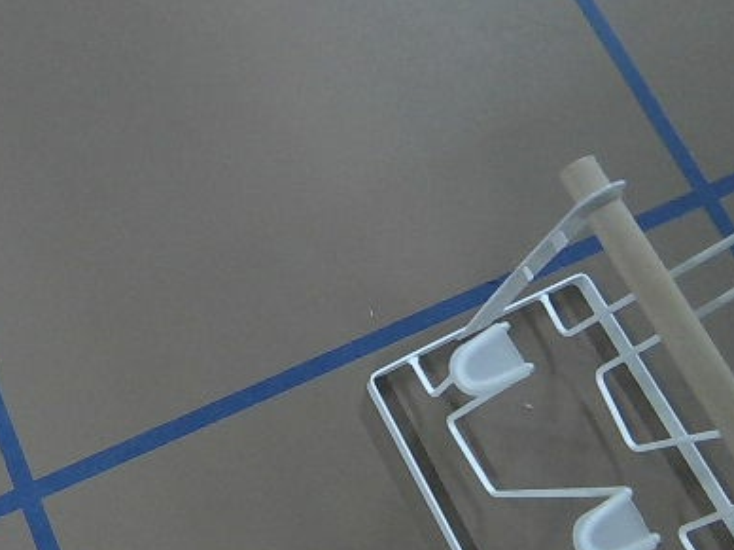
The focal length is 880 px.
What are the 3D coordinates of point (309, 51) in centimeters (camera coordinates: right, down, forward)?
(-3.4, -13.0, 52.1)

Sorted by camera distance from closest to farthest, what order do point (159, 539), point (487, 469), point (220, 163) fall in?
1. point (159, 539)
2. point (487, 469)
3. point (220, 163)

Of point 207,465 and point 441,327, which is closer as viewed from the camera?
point 207,465

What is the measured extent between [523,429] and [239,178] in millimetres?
205

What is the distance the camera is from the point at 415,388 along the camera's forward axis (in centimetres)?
46.1

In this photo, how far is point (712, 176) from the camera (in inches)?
20.64

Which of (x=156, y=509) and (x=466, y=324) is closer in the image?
(x=156, y=509)

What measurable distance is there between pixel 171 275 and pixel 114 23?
16.0 cm

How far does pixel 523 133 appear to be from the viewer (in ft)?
1.704

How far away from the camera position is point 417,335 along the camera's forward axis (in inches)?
18.60

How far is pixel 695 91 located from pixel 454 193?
6.24 inches

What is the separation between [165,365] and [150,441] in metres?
0.040

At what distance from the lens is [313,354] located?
0.462 metres

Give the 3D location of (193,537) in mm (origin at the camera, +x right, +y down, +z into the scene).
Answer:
(-86, 131, 425)

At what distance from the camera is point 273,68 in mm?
515

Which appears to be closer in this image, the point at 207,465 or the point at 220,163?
the point at 207,465

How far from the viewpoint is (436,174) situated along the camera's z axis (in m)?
0.505

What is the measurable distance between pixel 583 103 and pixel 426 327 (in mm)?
167

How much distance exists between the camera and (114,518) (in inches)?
16.64

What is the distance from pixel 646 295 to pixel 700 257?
0.705 feet

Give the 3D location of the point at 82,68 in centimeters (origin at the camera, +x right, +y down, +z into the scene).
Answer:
(-16.4, -11.9, 50.1)

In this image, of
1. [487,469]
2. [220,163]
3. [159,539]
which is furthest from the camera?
[220,163]

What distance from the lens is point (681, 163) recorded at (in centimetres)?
52.5
